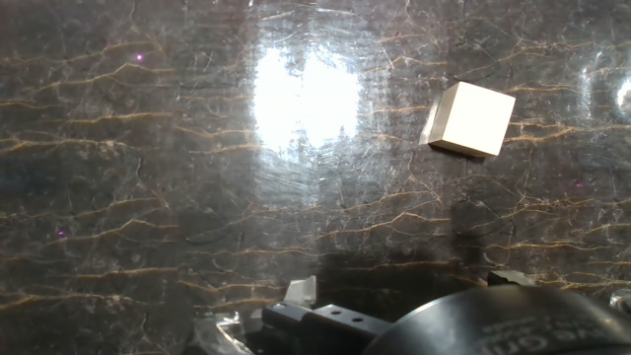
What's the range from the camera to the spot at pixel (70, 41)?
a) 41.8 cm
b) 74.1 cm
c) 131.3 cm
a)

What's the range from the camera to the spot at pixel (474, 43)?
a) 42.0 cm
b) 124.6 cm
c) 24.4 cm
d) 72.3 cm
a)

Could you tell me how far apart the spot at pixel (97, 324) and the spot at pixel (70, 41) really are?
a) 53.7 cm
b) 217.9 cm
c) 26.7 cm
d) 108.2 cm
c)

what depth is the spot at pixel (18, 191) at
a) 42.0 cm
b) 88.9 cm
a)

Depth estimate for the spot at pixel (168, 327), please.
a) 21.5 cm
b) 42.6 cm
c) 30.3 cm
b)

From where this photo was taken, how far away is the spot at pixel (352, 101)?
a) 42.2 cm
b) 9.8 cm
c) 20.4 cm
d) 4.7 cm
a)

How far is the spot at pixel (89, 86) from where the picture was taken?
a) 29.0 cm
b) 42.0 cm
b)

